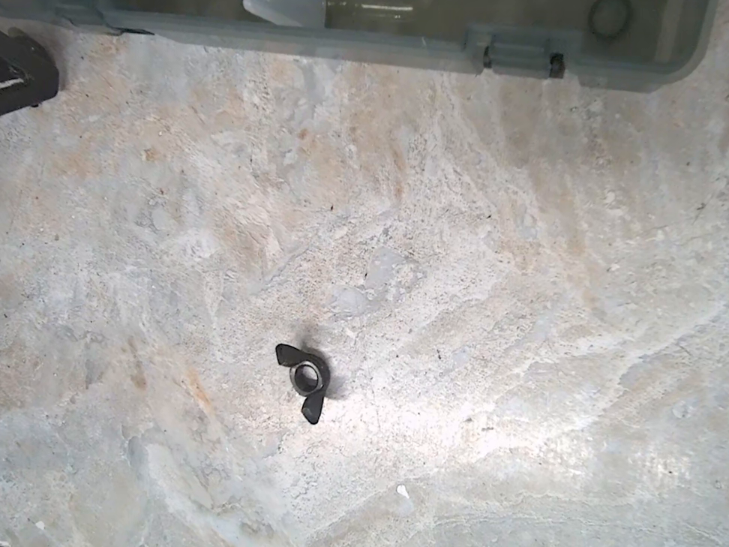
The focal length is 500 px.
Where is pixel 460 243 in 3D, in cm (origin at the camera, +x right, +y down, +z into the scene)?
(4.4, -1.1, 22.5)

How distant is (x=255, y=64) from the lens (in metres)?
0.256

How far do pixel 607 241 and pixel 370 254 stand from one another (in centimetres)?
10.6

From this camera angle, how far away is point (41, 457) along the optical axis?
358 millimetres

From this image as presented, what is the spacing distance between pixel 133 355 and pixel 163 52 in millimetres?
159

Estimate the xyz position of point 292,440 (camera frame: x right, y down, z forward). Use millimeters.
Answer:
(-38, 86, 275)

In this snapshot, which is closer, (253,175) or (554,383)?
(554,383)

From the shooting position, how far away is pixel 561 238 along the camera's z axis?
207mm

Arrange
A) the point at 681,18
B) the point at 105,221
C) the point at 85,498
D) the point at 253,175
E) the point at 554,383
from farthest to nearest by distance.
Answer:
the point at 85,498, the point at 105,221, the point at 253,175, the point at 554,383, the point at 681,18

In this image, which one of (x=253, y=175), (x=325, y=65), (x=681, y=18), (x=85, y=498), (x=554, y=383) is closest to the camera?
(x=681, y=18)

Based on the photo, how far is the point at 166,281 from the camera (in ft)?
0.970

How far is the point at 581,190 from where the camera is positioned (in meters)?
0.201

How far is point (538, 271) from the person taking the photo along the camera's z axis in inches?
8.35

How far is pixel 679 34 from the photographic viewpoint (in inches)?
6.83

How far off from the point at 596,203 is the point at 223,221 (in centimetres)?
18.4

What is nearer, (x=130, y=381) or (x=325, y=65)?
(x=325, y=65)

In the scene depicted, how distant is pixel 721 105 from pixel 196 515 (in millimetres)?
331

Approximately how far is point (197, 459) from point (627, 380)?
0.786ft

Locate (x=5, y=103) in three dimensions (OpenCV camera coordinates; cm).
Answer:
(-18.7, -8.3, 29.3)

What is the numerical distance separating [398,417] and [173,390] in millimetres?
139

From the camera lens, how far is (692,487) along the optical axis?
195 mm

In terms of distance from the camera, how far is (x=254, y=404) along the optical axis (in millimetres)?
282

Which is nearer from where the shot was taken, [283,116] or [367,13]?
[367,13]
